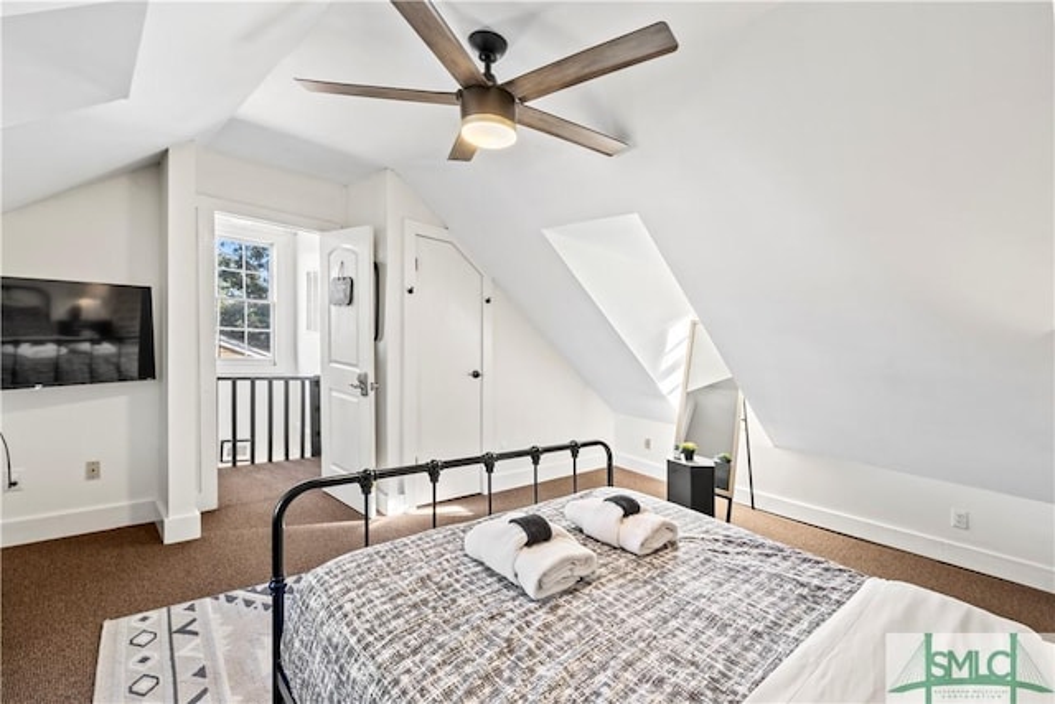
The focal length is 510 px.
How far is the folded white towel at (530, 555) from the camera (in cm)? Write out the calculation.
Edge pixels: (480, 520), (575, 584)
True size ≈ 33.6 cm
Apparent size = √((575 - 480)² + (584 - 520)²) = 115 px
Depth = focal length × true size / apparent size = 510 × 33.6 / 115 = 149.0 cm
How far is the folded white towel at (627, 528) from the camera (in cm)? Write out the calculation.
Edge pixels: (570, 501), (676, 541)
True size ≈ 39.1 cm
Apparent size = √((676 - 570)² + (541 - 501)²) = 113 px
Depth = focal length × true size / apparent size = 510 × 39.1 / 113 = 176.5 cm
